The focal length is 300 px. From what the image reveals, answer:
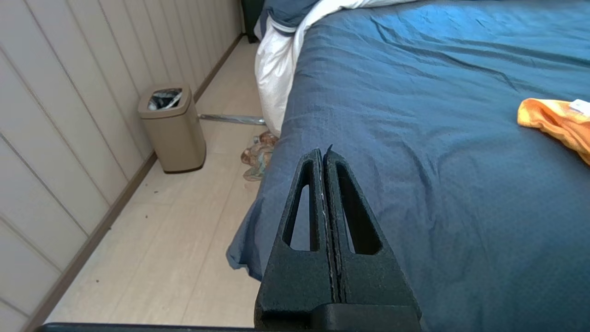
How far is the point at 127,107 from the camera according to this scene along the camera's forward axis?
952mm

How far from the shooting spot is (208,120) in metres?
1.265

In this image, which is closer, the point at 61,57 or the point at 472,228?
the point at 472,228

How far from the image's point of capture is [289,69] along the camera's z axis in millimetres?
856

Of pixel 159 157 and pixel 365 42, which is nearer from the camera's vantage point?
pixel 365 42

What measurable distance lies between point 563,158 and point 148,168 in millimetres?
1092

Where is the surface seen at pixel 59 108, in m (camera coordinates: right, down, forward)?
(-0.578, -0.159, 0.728)

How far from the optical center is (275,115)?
0.963 m

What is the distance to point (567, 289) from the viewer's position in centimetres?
30.3

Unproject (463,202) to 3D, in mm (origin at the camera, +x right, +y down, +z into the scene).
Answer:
(193, 33, 338)

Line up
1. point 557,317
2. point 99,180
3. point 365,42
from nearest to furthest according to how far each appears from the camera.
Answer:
point 557,317
point 365,42
point 99,180

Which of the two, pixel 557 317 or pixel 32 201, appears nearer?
pixel 557 317

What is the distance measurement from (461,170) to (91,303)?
0.881m

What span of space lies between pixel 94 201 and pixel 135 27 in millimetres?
570

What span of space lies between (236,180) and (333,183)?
3.097 ft

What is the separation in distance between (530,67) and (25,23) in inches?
40.31

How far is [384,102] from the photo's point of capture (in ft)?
1.465

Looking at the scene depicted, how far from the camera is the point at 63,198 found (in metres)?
0.759

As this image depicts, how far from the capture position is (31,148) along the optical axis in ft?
2.209

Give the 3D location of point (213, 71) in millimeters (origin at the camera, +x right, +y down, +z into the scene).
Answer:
(-418, -530, 1551)

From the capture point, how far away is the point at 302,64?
23.58 inches

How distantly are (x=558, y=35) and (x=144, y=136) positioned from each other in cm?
118.1

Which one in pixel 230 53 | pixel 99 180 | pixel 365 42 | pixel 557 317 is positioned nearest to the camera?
pixel 557 317
